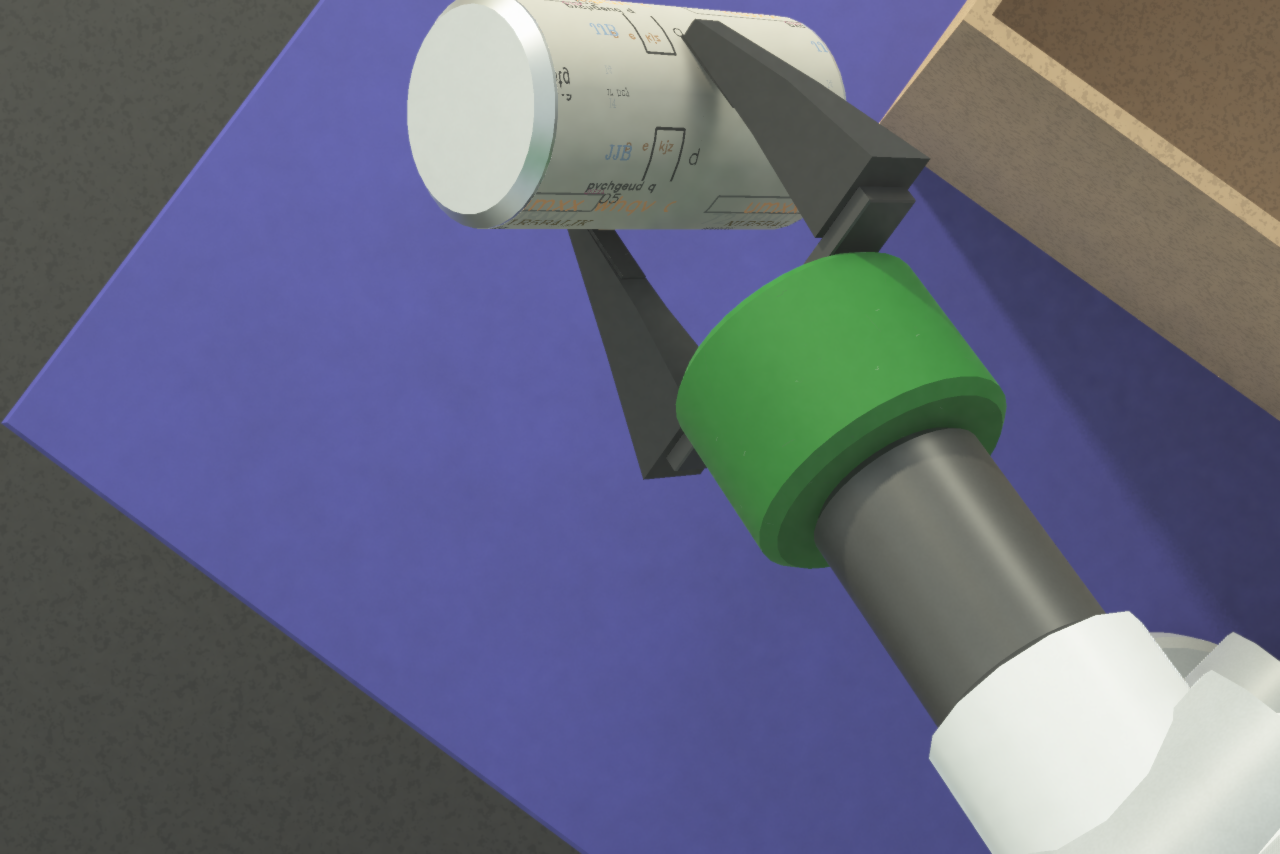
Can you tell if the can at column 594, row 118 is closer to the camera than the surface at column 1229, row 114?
yes
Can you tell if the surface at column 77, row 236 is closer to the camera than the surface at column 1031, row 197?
no
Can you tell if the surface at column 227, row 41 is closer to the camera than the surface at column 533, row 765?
no
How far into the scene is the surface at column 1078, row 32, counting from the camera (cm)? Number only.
93.0
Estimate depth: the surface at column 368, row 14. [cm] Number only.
92.6
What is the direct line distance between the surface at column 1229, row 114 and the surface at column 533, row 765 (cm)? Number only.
39.0
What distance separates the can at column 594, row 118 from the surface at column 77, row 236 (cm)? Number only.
117.9
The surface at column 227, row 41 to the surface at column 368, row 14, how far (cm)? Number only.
83.3
